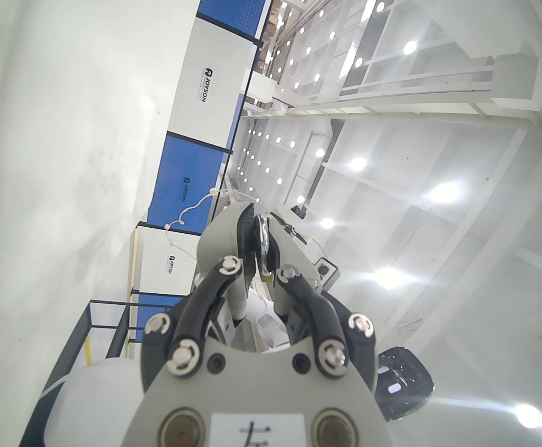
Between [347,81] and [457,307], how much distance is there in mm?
9320

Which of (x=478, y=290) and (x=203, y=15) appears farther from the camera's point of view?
(x=478, y=290)

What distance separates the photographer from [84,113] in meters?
0.156

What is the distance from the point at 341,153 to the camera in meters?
8.905

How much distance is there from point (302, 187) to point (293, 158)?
201.6 centimetres

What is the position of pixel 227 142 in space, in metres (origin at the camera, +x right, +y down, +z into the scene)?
(-0.537, -1.252, 3.040)

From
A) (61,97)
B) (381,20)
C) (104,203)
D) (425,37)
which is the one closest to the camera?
(61,97)

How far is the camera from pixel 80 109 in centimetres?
14.9

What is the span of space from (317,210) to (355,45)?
7260 millimetres

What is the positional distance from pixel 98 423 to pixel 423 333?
7372 millimetres

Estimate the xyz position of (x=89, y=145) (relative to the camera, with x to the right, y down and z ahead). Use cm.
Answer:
(-16.2, -7.4, 18.0)

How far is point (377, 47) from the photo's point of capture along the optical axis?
716.8 centimetres

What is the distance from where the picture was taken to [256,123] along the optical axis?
13262mm

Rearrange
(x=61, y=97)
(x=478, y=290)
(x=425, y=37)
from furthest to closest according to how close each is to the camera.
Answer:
(x=425, y=37), (x=478, y=290), (x=61, y=97)

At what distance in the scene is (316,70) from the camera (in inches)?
400.31

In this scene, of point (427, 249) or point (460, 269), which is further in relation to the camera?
point (427, 249)

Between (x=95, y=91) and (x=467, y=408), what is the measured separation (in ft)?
25.753

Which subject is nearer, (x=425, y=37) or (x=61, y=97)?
(x=61, y=97)

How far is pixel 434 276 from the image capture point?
5.391 meters

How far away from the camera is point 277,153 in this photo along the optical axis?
505.41 inches

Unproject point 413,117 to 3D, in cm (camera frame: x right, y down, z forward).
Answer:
(484.8, -346.5, 624.0)

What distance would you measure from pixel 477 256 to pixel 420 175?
2808 mm

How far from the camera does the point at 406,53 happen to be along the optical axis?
243.04 inches
